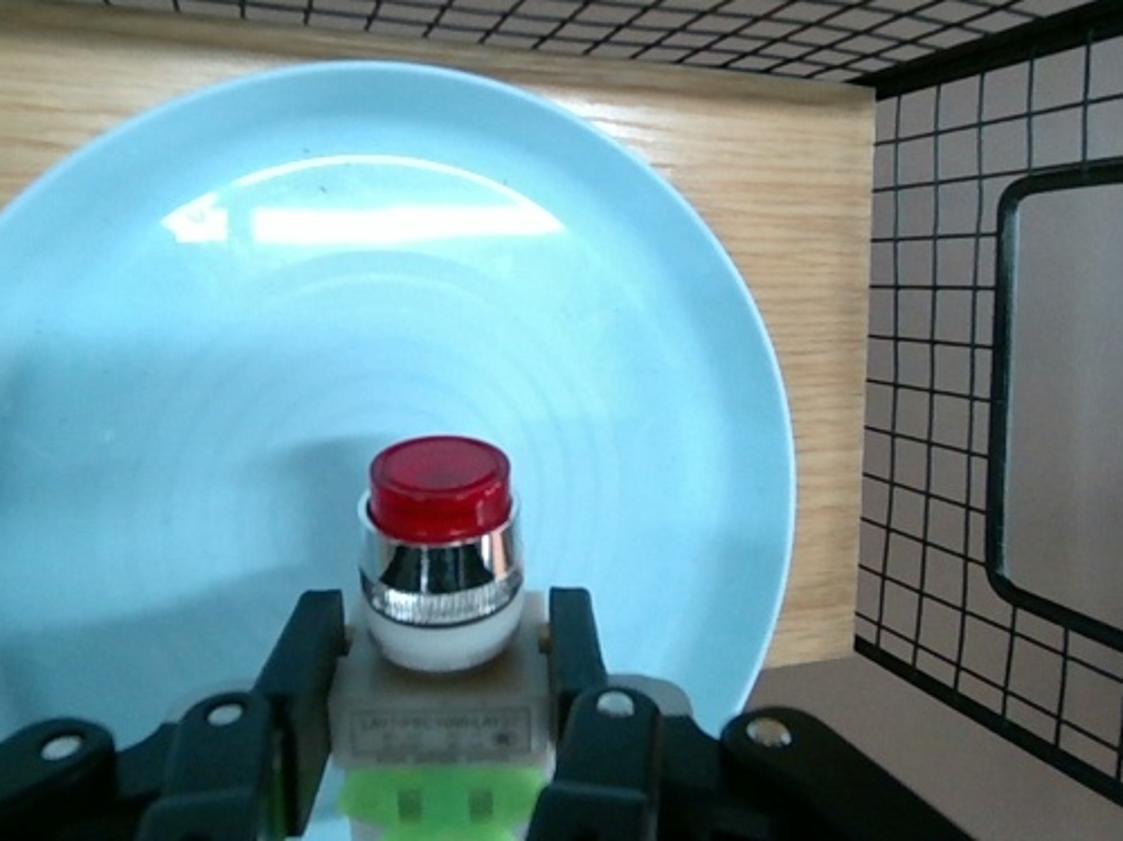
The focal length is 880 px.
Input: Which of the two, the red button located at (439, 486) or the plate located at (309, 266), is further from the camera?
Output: the plate
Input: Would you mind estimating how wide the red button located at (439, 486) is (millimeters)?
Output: around 22 millimeters
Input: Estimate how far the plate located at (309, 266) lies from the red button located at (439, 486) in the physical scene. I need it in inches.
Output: around 2.8 inches
